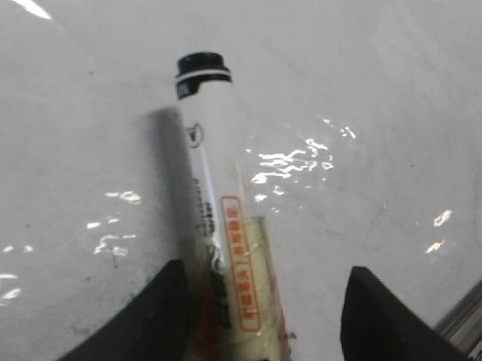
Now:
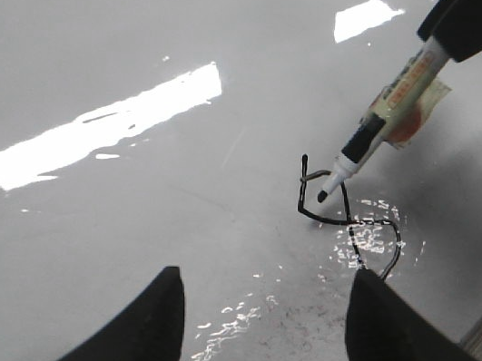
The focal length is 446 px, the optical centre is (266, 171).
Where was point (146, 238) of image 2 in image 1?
out of view
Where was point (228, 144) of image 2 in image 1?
out of view
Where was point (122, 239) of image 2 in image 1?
out of view
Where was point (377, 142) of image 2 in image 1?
moved
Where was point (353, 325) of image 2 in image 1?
on the gripper
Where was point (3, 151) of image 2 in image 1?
out of view
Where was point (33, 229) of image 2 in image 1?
out of view
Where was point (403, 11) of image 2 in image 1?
out of view
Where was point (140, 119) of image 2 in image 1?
out of view
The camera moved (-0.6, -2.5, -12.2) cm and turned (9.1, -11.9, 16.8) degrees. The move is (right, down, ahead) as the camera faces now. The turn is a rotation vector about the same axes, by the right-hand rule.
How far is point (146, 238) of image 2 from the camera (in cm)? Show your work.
Same point in image 1: out of view, so can't triangulate
Depth by eye ~ 23.1 cm
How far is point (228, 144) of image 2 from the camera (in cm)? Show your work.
Same point in image 1: out of view, so can't triangulate
Depth by eye ~ 27.1 cm
